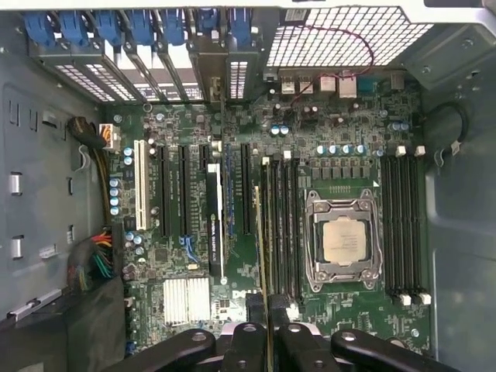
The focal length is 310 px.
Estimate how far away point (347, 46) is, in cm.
23.9
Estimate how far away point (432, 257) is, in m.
0.31
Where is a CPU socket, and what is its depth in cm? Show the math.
Position in the image: (341, 242)
Edges: (343, 199), (344, 282)
Apparent span = sqrt((344 - 343)^2 + (282 - 199)^2) = 83 px
Physical span: about 8.3 cm
Distance = focal length * physical span / apparent span = 310 * 8.3 / 83 = 31.0 cm
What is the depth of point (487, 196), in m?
0.25
